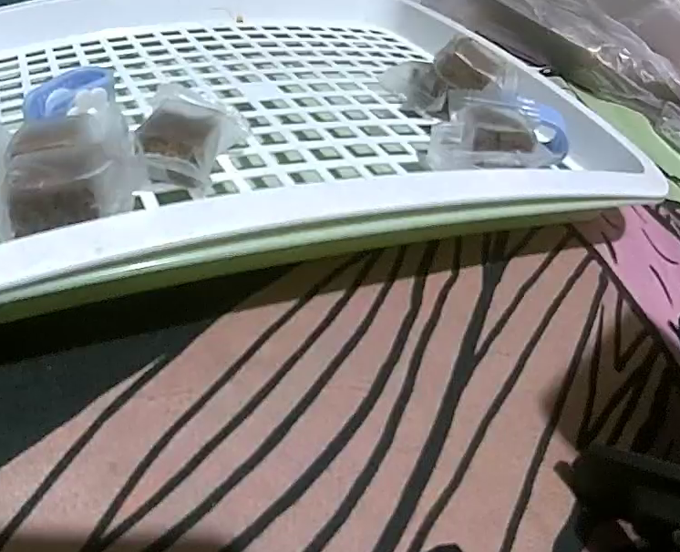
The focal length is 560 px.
depth reading for the surface at (x=489, y=302) (cm) ... 19
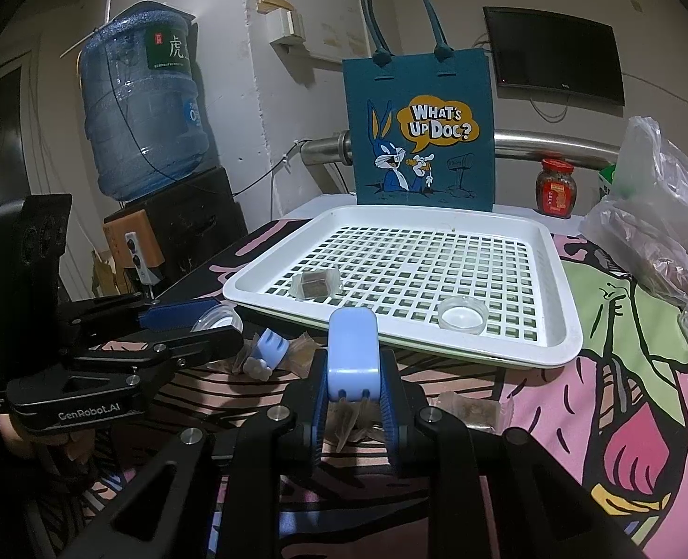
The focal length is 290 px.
depth reading for the surface at (x=408, y=474) (cm) ... 6
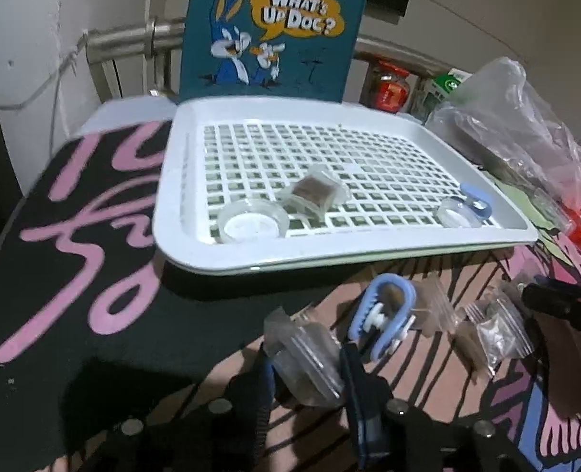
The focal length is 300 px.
depth reading for the surface at (x=64, y=248) (cm) ... 16
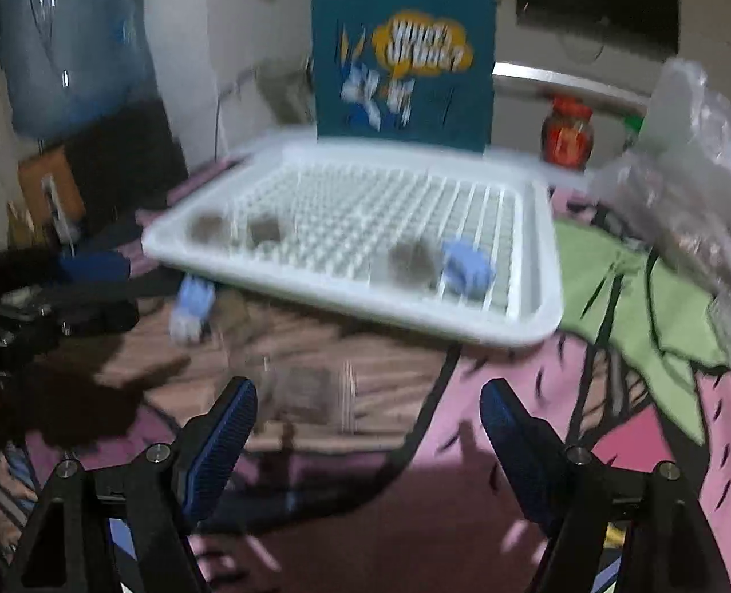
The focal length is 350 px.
depth reading for the surface at (x=206, y=377) (cm) ... 19
